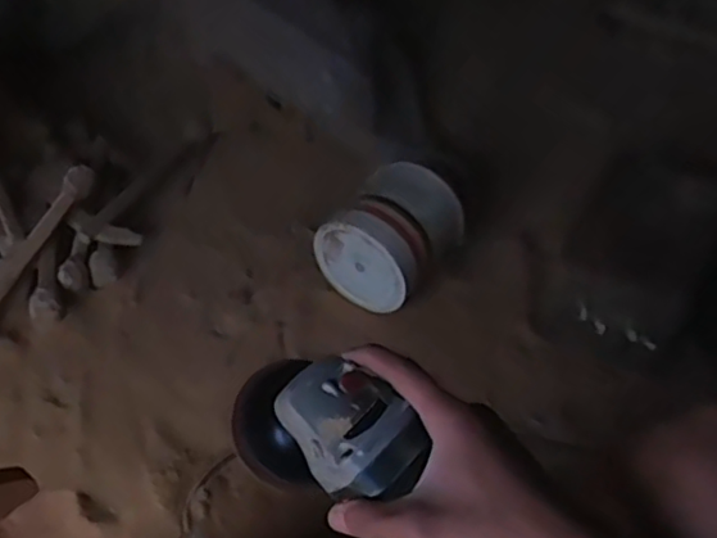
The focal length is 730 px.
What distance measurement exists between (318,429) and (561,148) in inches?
44.43

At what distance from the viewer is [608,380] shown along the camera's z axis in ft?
3.840

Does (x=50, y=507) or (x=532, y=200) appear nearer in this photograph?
(x=50, y=507)

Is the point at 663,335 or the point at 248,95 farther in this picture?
the point at 248,95

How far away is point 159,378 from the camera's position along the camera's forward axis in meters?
1.091

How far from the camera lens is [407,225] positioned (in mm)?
1141

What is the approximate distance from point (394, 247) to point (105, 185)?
585 millimetres

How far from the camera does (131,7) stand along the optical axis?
4.507ft

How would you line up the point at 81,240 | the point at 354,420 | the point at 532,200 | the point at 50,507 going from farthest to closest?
the point at 532,200 → the point at 81,240 → the point at 50,507 → the point at 354,420

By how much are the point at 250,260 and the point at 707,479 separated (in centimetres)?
91.9

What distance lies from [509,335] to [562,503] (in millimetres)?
853

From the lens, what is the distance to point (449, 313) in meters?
1.155

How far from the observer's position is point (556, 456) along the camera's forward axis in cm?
102.7

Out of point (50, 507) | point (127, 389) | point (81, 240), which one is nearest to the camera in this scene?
point (50, 507)

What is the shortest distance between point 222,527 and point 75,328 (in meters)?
0.421

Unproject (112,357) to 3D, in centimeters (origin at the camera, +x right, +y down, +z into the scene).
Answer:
(-38.0, 13.7, 111.9)

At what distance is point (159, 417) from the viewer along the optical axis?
1.031 m

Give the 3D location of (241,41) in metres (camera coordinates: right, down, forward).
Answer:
(-0.222, -0.431, 1.406)

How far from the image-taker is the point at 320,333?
115.2 cm

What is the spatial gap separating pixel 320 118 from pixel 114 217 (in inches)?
17.51

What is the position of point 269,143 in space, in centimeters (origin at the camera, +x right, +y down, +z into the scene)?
(-17.8, -25.2, 147.9)

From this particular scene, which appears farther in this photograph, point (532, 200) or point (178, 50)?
point (532, 200)

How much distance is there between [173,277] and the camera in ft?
4.117
